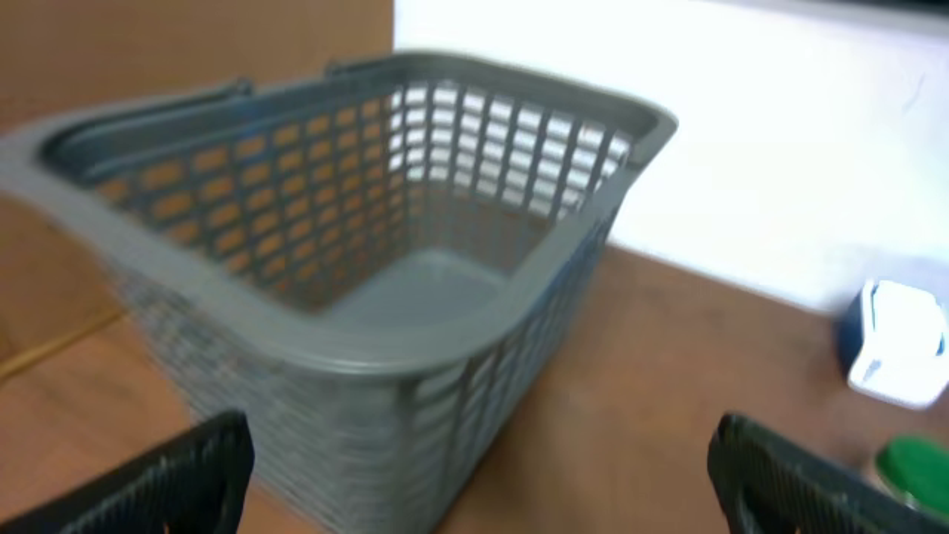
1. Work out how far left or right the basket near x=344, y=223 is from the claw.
Left 14.3 cm.
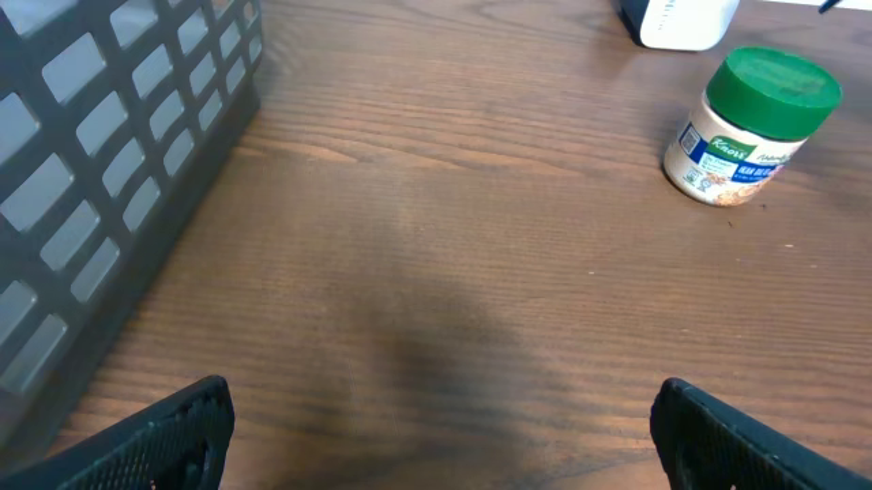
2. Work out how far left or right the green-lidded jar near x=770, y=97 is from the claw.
Right 18.3 cm.
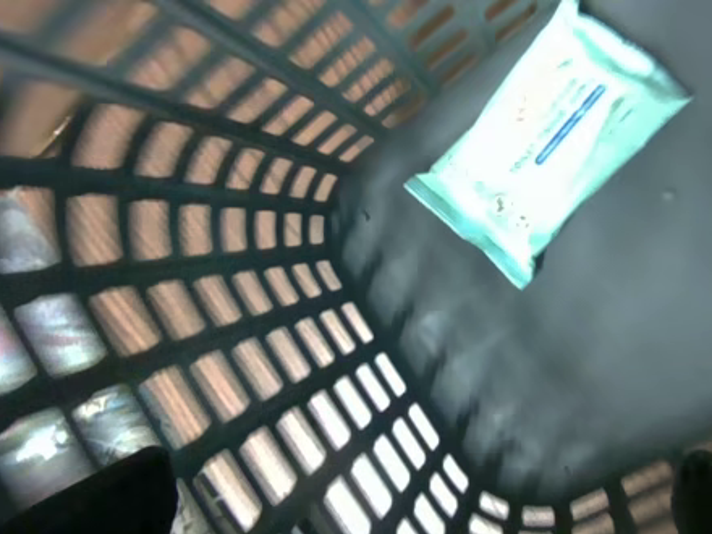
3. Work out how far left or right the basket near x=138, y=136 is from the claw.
Left 9.7 cm.
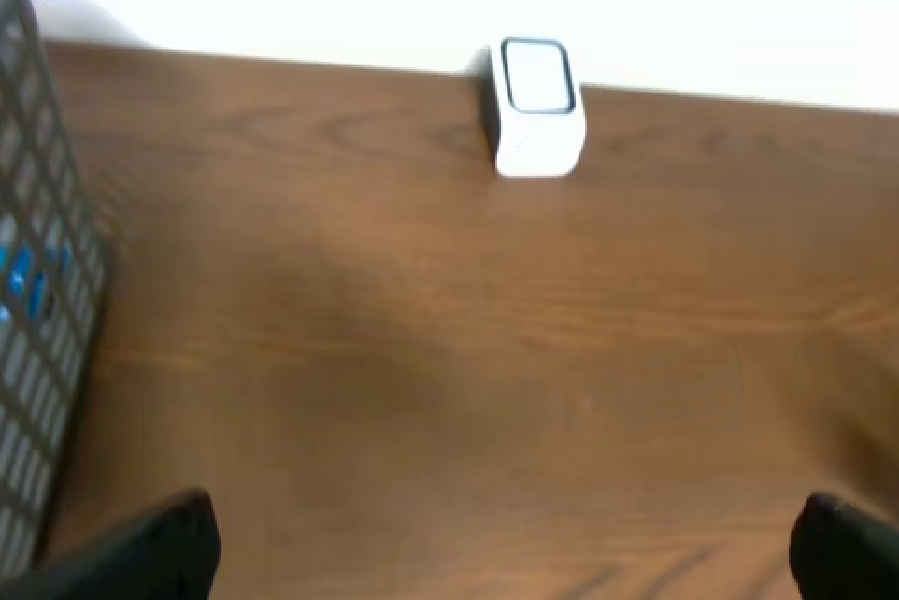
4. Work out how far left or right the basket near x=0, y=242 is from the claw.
Left 23.7 cm.
